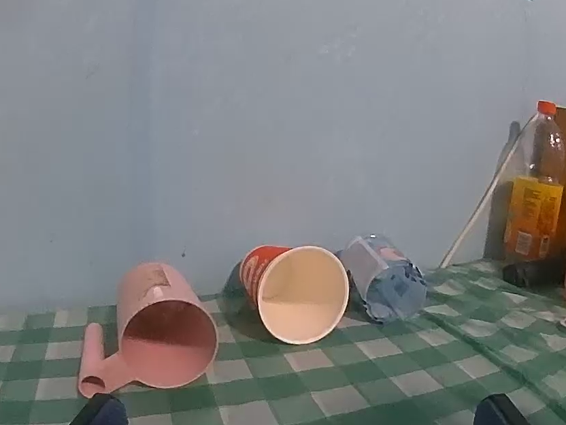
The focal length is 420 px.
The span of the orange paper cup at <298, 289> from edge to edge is 3.6 inches.
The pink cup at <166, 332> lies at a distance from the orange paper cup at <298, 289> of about 5.1 inches.
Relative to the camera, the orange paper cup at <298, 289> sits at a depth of 15.4 inches.
